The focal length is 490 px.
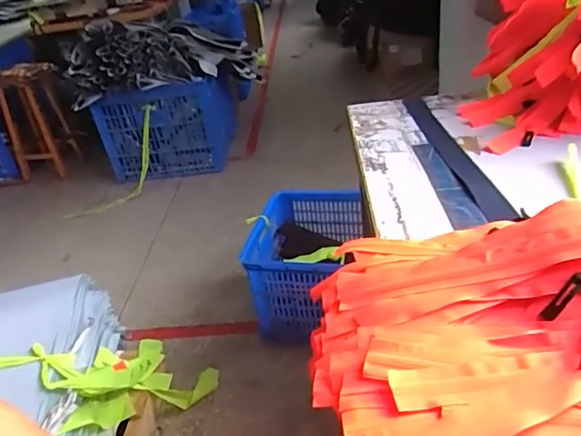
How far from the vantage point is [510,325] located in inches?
15.61

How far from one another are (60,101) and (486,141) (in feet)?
7.963

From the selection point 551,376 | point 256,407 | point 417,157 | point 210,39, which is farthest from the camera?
point 210,39

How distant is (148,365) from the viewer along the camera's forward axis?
1307 millimetres

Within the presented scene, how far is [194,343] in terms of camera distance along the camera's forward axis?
1519 mm

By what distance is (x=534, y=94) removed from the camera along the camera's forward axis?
0.826 meters

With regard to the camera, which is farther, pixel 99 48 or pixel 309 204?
pixel 99 48

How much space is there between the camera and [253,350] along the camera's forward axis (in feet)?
4.869

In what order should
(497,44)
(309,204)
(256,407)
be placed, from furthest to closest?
(309,204) → (256,407) → (497,44)

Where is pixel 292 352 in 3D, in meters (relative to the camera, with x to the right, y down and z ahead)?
(0.004, 0.401, 1.446)

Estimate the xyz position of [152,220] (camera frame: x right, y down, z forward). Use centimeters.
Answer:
(-66.1, 1.4, 230.5)

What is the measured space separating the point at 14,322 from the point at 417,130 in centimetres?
110.4

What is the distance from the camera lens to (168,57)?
7.242 ft

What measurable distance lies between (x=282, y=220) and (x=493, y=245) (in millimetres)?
1299

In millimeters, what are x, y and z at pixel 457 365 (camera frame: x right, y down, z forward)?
(127, 113, 373)

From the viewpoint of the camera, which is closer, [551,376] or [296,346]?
[551,376]

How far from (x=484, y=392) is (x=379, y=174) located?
0.441 meters

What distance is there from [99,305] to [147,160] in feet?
4.117

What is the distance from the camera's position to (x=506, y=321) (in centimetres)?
40.2

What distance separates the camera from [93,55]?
2.072m

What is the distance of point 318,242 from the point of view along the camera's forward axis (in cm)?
160.4

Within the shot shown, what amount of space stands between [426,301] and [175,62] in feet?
6.747

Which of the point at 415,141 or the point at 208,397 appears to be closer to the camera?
the point at 415,141
